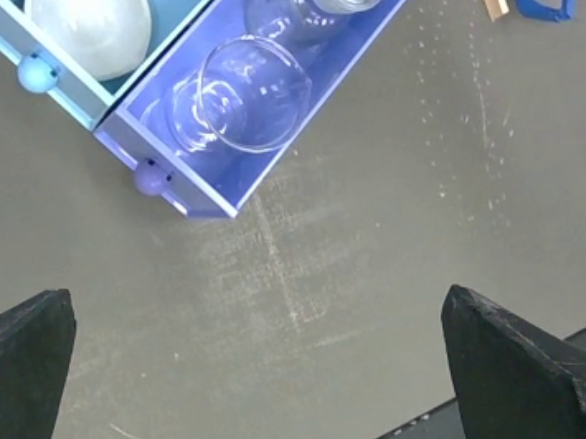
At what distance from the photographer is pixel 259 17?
36.3 centimetres

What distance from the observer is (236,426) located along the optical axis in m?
0.380

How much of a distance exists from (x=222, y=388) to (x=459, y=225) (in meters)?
0.197

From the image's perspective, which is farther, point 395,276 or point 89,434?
point 395,276

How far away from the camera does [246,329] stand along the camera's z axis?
38.5 centimetres

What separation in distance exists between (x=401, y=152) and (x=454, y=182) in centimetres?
4.6

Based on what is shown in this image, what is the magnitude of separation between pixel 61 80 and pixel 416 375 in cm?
28.8

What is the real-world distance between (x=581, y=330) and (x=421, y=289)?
14.7cm

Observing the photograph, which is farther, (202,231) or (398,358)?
(398,358)

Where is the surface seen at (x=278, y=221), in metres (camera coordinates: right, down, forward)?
(-0.010, 0.002, 0.396)

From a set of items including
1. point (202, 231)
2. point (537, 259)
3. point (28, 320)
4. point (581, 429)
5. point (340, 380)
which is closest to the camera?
point (581, 429)

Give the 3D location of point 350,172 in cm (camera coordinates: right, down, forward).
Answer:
(3.6, -3.0, 41.8)

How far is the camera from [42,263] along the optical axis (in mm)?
338

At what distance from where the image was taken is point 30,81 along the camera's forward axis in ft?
0.980

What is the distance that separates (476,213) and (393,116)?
0.302ft

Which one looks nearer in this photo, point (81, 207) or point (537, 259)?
point (81, 207)

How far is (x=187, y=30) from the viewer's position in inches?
11.80

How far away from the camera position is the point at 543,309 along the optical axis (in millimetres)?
480

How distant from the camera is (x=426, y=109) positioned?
1.455 feet

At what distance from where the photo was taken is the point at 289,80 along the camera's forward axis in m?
0.327

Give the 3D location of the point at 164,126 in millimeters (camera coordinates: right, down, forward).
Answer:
(-73, -53, 364)

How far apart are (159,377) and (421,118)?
0.788ft

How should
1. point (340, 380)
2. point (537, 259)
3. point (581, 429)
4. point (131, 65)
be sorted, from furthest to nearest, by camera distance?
1. point (537, 259)
2. point (340, 380)
3. point (131, 65)
4. point (581, 429)
